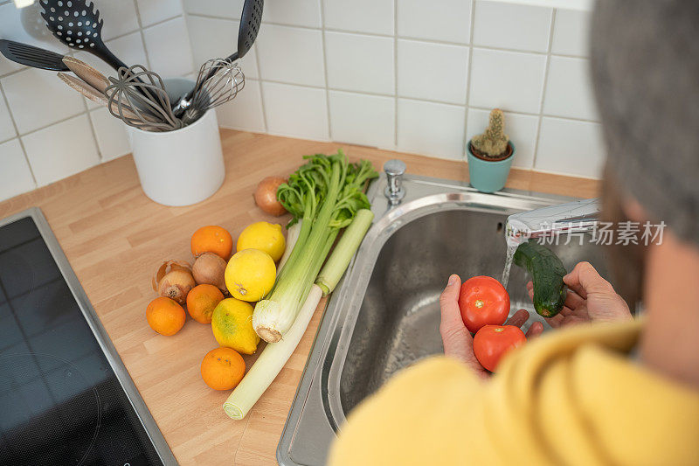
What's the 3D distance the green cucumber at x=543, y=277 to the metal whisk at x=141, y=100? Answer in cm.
58

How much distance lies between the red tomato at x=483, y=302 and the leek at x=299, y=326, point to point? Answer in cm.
24

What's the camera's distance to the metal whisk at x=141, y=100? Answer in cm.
128

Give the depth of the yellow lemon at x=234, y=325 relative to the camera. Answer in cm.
118

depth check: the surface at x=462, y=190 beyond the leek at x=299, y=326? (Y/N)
Y

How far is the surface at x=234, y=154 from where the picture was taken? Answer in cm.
150

